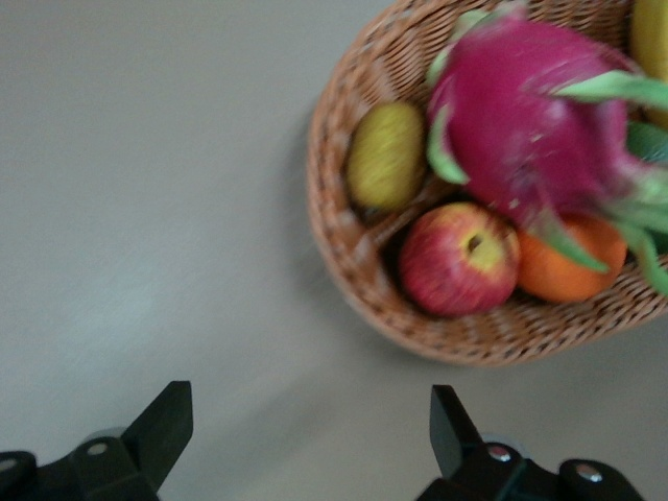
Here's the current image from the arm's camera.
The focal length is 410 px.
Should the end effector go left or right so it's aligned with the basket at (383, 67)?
Right
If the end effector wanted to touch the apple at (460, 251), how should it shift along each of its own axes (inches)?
3.2 inches to the right; 2.3 inches up; 3.0 inches forward
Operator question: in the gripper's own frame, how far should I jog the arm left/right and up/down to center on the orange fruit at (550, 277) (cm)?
14.2 centimetres to the right; 4.1 centimetres up
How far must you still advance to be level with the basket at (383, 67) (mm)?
102 millimetres
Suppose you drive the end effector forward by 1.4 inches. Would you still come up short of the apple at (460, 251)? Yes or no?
Yes
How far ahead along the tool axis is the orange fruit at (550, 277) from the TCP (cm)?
8.9 centimetres
